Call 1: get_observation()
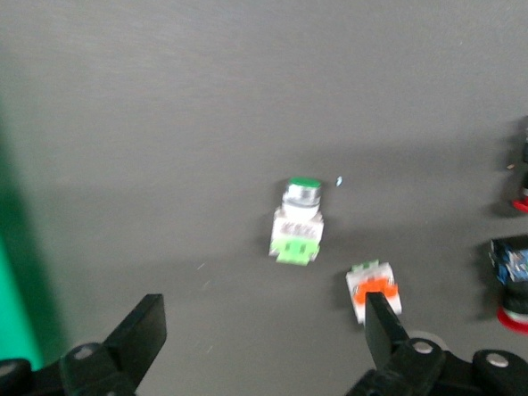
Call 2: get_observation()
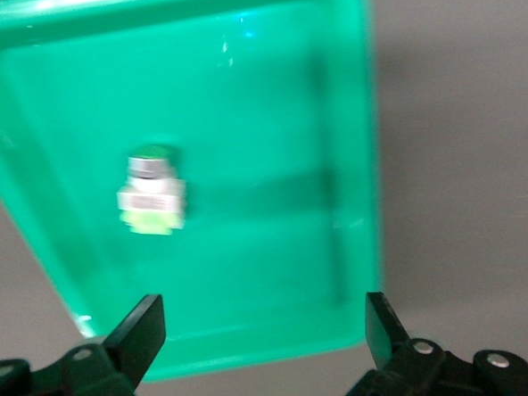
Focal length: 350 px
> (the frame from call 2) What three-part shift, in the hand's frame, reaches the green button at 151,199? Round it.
To get to the green button at 151,199: 4 in left, 2 in up and 4 in forward.
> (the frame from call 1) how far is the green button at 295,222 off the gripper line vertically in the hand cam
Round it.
Offset is 1 in up.
